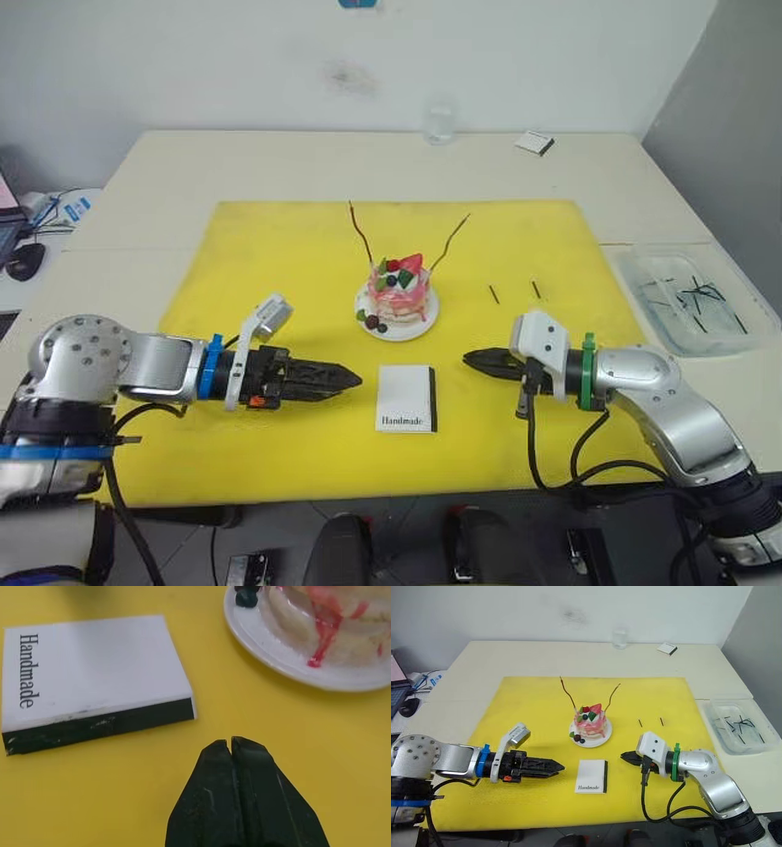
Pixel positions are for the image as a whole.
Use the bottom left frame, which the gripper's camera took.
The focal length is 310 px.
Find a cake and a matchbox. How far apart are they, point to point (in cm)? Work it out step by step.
Cake: at (358, 591), depth ≈ 14.3 cm
Matchbox: at (87, 682), depth ≈ 13.8 cm
Gap across the image ≈ 13.2 cm
Depth gap = 14.3 - 13.8 = 0.5 cm
Distance = sqrt(gap across the image^2 + depth gap^2) = sqrt(13.2^2 + 0.5^2) = 13.2 cm
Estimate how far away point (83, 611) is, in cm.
17.3
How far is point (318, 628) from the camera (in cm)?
16.0
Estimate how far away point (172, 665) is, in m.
0.154
